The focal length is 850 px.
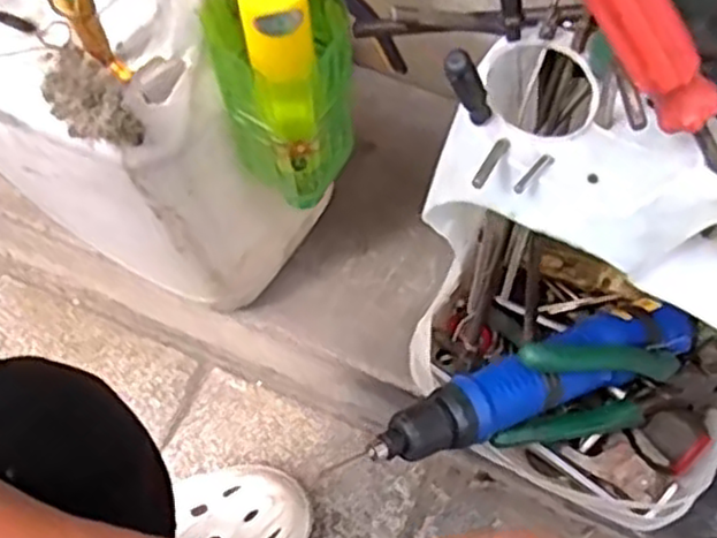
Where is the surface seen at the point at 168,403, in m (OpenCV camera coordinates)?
(-0.188, 0.134, 0.845)

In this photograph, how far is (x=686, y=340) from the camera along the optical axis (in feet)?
1.91

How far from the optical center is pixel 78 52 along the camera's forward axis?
41.9 cm

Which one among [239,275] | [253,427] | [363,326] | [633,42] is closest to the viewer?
[633,42]

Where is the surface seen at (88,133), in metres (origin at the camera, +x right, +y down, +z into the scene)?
(-0.131, -0.066, 0.415)

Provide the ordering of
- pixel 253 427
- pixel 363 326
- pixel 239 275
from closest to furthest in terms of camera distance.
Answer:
pixel 239 275 < pixel 363 326 < pixel 253 427

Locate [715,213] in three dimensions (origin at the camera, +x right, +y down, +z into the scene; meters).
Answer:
(0.147, -0.023, 0.345)

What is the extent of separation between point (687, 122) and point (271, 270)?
389 millimetres

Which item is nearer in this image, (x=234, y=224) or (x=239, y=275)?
(x=234, y=224)

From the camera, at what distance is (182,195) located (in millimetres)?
492

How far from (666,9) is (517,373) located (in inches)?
10.99

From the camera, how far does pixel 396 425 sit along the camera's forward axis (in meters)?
0.50

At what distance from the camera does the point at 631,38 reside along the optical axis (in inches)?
11.69

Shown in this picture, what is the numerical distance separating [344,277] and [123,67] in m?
0.31

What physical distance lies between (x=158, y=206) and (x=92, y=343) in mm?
410

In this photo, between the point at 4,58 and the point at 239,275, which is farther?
the point at 239,275

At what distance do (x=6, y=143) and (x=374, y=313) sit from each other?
1.013 feet

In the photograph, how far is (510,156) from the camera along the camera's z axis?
0.37 m

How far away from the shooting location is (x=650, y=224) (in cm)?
35.5

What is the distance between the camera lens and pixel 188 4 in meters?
0.41

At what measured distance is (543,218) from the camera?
14.57 inches

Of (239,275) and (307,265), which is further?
(307,265)

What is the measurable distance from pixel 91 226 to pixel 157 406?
32.2 centimetres
